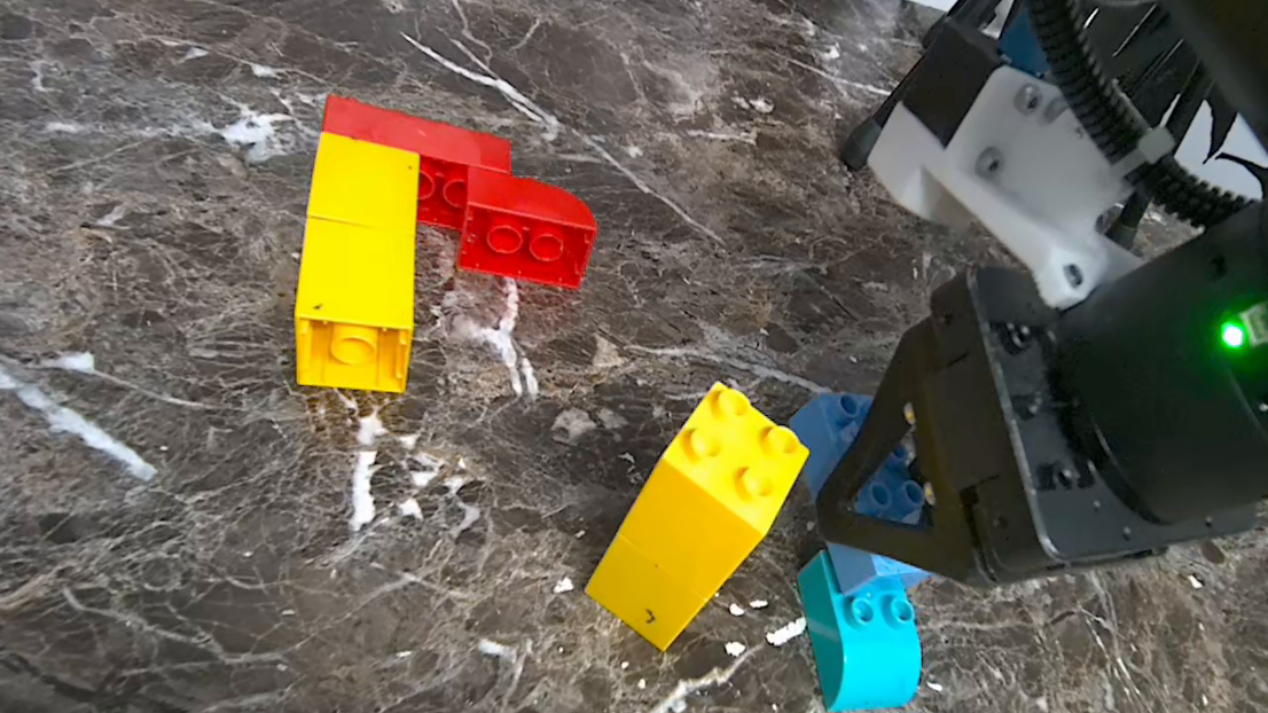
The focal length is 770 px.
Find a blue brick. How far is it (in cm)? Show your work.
Pixel: (862, 628)
Edge pixels: (811, 639), (915, 618)
Apparent size = √((915 - 811)² + (639 - 618)²) = 106 px
Actual size ≈ 3.5 cm
Distance = focal length · actual size / apparent size = 770 · 3.5 / 106 = 25.4 cm
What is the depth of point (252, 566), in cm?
21.2
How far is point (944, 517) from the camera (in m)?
0.198
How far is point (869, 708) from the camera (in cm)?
26.6
